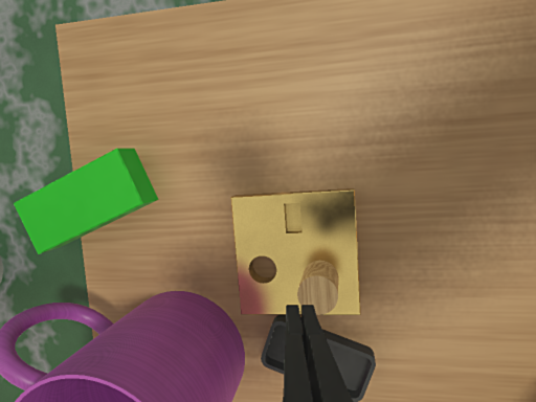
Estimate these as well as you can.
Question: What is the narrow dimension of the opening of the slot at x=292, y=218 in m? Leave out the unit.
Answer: 0.010

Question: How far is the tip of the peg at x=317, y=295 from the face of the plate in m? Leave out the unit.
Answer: 0.029

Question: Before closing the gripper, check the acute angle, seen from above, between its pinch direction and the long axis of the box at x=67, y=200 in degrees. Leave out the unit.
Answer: 25

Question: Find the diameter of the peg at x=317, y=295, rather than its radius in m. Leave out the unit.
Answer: 0.021

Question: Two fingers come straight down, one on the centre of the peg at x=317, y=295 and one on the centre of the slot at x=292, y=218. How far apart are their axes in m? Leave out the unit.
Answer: 0.039

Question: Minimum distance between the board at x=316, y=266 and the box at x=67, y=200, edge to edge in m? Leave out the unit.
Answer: 0.052

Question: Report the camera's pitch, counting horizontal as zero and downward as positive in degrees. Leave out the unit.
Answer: 77

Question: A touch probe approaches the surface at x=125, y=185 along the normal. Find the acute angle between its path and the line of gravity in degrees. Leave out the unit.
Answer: 0

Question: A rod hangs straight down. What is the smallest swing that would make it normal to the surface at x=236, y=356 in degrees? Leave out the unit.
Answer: 89

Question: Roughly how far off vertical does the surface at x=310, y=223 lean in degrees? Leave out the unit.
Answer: 90

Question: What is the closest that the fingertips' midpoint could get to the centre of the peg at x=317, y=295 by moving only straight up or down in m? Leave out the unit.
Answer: 0.013

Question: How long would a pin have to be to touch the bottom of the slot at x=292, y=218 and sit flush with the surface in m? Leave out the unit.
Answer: 0.006

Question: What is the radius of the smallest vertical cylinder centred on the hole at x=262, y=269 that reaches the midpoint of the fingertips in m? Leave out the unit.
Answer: 0.033

